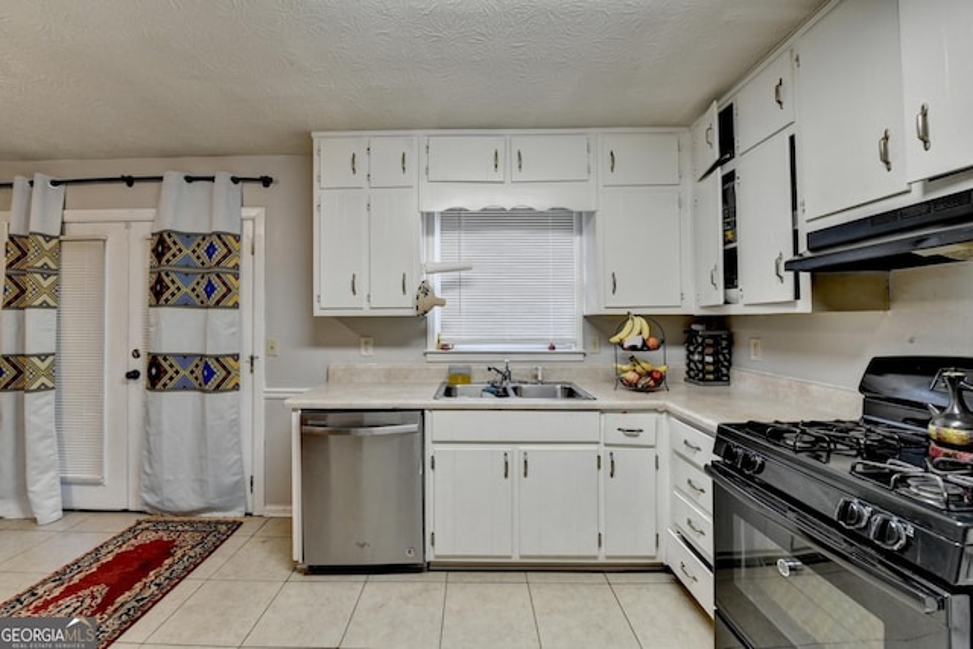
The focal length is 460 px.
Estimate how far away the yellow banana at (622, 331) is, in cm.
260.4
